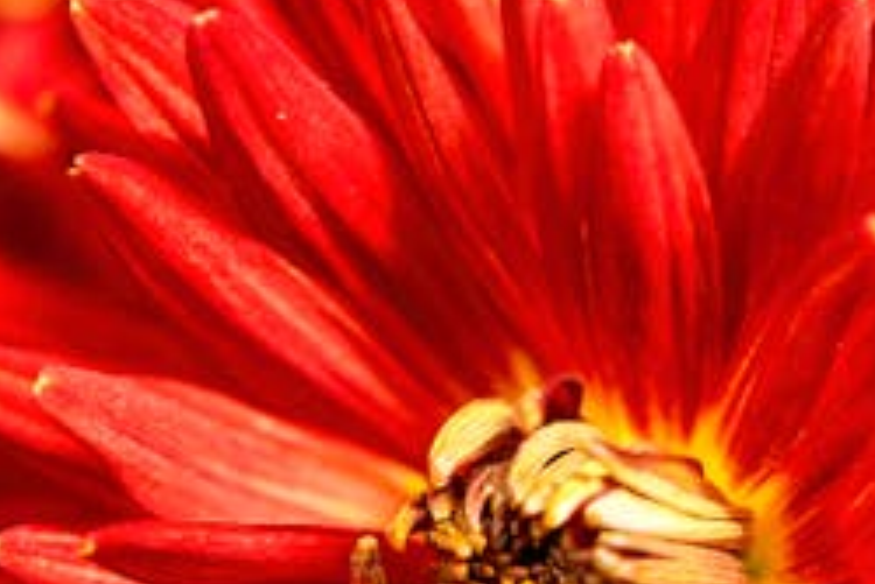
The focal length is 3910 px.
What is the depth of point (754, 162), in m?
0.22
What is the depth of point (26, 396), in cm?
23.0
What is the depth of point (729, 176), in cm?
22.1
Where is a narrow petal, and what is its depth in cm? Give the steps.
Pixel: (222, 456)
Edge pixels: (40, 396), (397, 505)
Size in pixels = √((397 - 40)² + (505 - 396)²) = 373 px
Actual size ≈ 2.2 cm
Depth = focal length · actual size / size in pixels = 3910 · 2.2 / 373 = 23.1 cm
